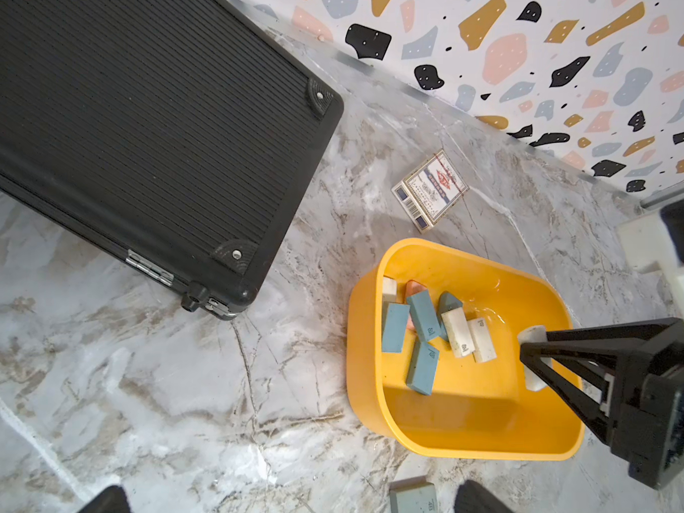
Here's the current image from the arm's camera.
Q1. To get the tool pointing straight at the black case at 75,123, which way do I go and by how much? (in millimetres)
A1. Centering the claw on the black case at 75,123 means moving it 131mm to the left and 88mm up.

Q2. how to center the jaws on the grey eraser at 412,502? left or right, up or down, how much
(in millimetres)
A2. Aligning the claw with the grey eraser at 412,502 in the tool frame takes 104mm to the right and 188mm down.

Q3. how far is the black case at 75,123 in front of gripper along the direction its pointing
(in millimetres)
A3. Measured along the approach axis, the fingertips are short of the black case at 75,123 by 169mm.

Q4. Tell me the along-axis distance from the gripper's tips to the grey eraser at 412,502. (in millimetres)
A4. Along the tool axis, the grey eraser at 412,502 sits beyond the tool tip by 131mm.

